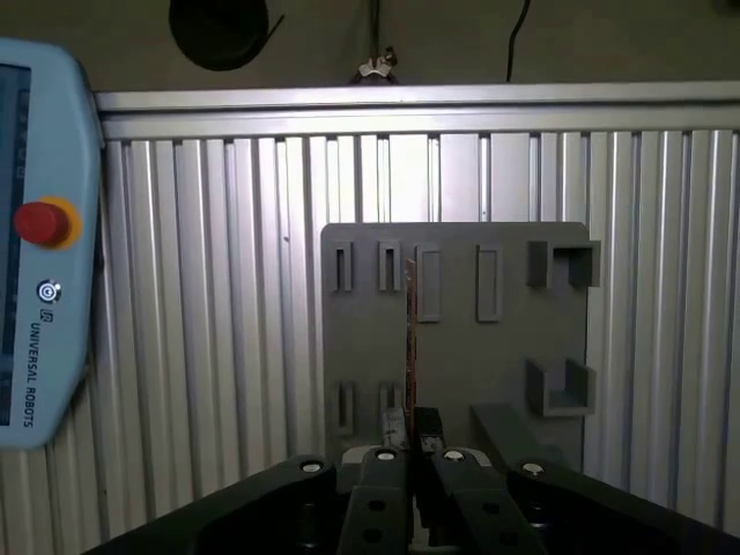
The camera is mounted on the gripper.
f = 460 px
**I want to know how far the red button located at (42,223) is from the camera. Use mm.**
304 mm

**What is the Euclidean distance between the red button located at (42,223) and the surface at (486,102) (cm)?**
32.8 cm

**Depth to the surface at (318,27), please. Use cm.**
112.1 cm

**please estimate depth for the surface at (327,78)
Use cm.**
113.1 cm

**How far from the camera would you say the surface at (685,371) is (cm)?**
36.8 cm

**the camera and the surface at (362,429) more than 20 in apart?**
no

